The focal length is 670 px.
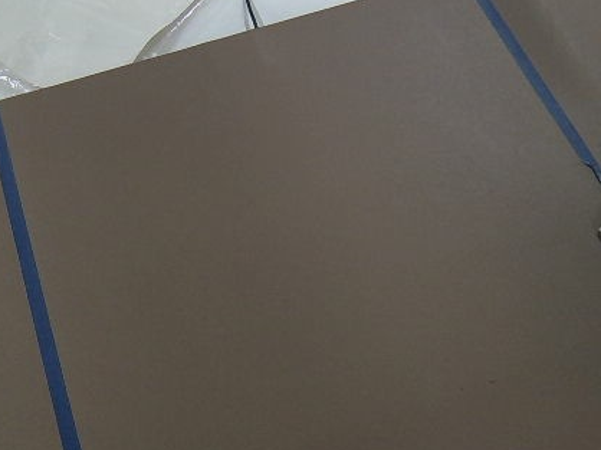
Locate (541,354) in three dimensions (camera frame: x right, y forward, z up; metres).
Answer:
(0.155, 0.433, -0.084)

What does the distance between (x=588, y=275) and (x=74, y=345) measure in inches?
13.60

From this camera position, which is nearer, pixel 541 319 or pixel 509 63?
pixel 541 319

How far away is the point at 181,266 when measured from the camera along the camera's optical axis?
1.475ft

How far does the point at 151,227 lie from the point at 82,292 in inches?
2.51

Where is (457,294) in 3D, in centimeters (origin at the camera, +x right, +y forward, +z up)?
(10.5, 44.9, -4.6)

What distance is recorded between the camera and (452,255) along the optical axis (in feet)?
1.515

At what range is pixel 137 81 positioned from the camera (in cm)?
51.5

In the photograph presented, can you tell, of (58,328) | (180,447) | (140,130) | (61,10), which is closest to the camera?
(180,447)

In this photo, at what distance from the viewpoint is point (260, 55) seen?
53.1cm

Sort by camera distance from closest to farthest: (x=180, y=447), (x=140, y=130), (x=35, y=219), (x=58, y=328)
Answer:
1. (x=180, y=447)
2. (x=58, y=328)
3. (x=35, y=219)
4. (x=140, y=130)

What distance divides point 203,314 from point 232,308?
0.063 feet

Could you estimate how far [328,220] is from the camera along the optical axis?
18.49 inches

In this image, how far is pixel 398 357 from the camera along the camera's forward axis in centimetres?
42.8

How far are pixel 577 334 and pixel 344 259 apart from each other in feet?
0.522

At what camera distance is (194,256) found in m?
0.453

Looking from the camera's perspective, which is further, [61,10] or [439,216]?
[61,10]

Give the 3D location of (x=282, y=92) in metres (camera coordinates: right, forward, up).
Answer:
(-0.014, 0.516, 0.101)

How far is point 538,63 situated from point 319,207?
217 mm

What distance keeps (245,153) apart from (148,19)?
0.841 feet

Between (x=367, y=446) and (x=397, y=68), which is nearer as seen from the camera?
(x=367, y=446)

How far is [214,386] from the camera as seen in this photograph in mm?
414

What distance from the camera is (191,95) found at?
1.679ft
